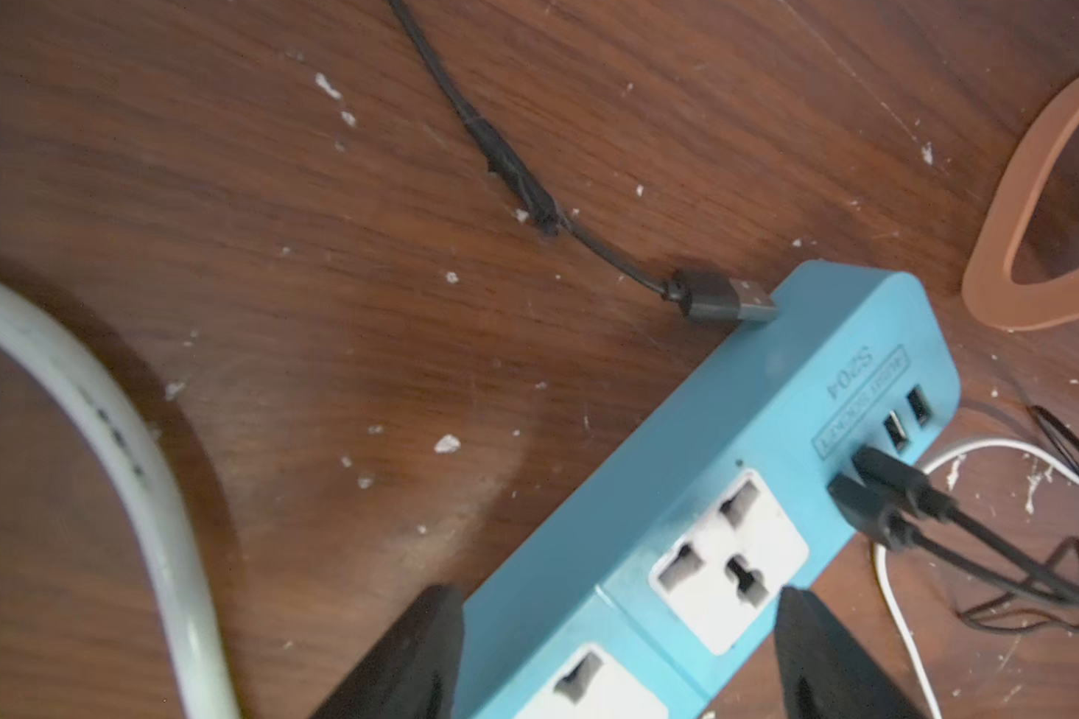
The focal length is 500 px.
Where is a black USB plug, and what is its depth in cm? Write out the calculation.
Pixel: (714, 298)
Edge pixels: (666, 294), (770, 299)
Span in pixels = √((770 - 666)² + (299 - 294)²) = 104 px
Physical span ≈ 2.9 cm
Distance from the camera = focal length · physical span / span in pixels = 500 · 2.9 / 104 = 13.9 cm
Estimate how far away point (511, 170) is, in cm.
11.7
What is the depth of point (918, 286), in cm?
12.8
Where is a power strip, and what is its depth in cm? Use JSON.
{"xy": [621, 617], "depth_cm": 10.8}
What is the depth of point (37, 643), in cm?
9.0
